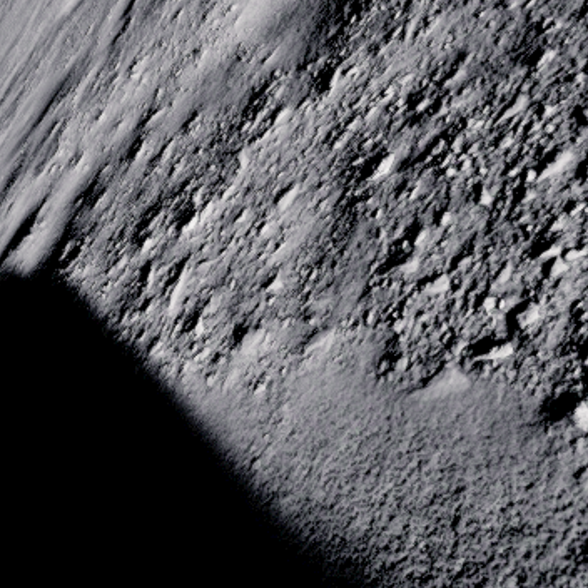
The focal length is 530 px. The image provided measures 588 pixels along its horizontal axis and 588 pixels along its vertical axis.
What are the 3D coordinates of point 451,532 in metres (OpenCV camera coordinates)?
(0.26, 0.40, 0.97)

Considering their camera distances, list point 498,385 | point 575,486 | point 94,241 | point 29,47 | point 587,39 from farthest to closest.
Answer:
1. point 29,47
2. point 94,241
3. point 587,39
4. point 498,385
5. point 575,486

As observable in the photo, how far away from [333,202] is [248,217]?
385mm

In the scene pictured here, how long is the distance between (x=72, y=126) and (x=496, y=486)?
13.6ft

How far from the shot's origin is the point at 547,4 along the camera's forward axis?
1.40 m

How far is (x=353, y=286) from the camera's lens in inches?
54.6

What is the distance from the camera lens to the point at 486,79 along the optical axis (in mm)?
1415

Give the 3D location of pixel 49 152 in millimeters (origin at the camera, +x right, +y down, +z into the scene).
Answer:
(-2068, -1190, 4223)

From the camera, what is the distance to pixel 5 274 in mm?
3554

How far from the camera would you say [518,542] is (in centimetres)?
90

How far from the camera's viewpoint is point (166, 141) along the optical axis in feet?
8.90

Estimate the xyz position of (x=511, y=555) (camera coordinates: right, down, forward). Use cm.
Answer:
(33, 40, 90)

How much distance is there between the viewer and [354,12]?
203 centimetres

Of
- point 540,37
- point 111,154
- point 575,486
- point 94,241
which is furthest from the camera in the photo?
point 111,154

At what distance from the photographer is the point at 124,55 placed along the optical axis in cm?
390

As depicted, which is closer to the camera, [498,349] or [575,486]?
[575,486]

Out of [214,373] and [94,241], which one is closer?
[214,373]

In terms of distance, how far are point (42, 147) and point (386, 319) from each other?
4.22m

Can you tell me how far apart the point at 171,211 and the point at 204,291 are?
2.05ft

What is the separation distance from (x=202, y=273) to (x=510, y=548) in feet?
4.20

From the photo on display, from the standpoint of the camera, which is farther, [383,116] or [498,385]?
[383,116]

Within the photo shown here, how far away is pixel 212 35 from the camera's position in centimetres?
291

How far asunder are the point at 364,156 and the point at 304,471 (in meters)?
0.91
